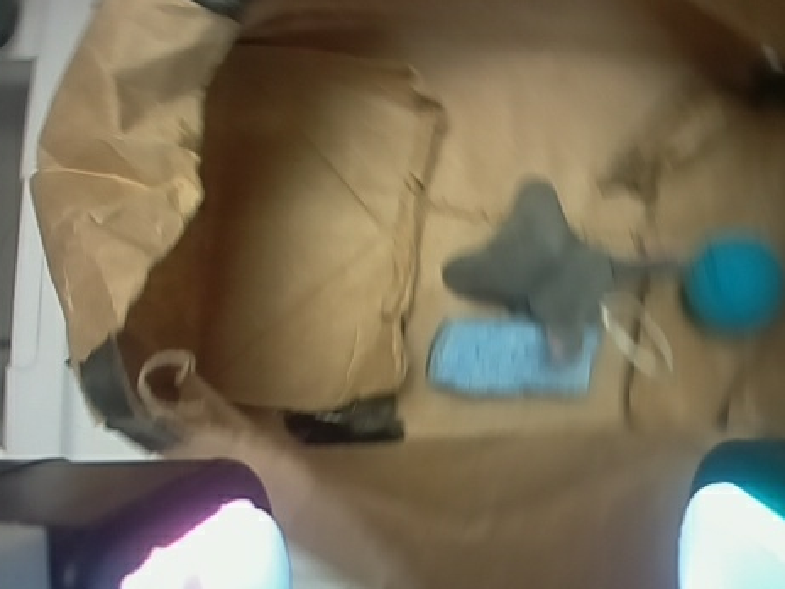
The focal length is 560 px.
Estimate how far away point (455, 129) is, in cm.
24.3
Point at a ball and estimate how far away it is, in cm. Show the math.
Position in the image: (735, 281)
Opposite edges: (734, 236), (734, 334)
Apparent size = 334 - 236 = 98 px
Actual size ~ 4.1 cm
Depth = focal length * actual size / apparent size = 560 * 4.1 / 98 = 23.4 cm
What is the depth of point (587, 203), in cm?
24.8
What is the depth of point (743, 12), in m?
0.194
